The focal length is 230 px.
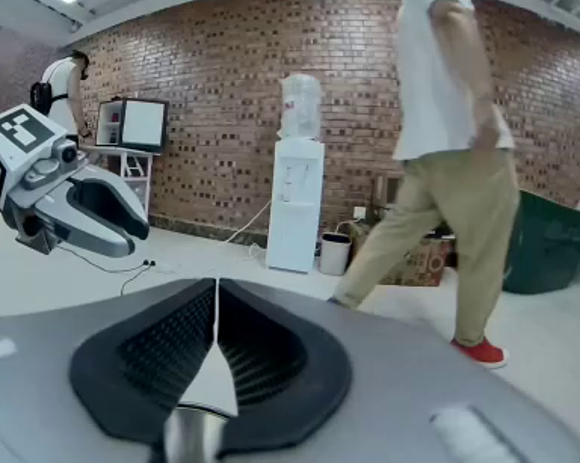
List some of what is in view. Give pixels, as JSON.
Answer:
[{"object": "water dispenser", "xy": [296, 175]}]

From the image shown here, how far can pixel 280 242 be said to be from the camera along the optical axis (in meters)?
1.500

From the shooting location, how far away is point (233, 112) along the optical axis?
5.599 ft

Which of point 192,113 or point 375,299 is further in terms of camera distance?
point 192,113

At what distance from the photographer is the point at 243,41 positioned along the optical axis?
5.040 ft

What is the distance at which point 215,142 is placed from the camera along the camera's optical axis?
178.2 cm

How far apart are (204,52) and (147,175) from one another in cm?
132.4

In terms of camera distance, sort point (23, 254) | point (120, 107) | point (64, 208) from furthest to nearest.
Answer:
point (120, 107) > point (23, 254) > point (64, 208)

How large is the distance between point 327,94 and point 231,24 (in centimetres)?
112.4

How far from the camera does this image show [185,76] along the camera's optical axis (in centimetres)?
163.5

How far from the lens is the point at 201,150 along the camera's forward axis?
1806 millimetres

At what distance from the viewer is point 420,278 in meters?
1.491

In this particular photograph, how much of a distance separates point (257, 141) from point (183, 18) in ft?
5.205

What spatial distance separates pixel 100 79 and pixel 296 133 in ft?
8.364

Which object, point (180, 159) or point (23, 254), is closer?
point (23, 254)

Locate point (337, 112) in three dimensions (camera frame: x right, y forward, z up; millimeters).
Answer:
(413, 1666, 895)

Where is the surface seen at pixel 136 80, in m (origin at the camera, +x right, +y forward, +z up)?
(-1.550, 1.659, 1.552)

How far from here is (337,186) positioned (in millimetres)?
1806
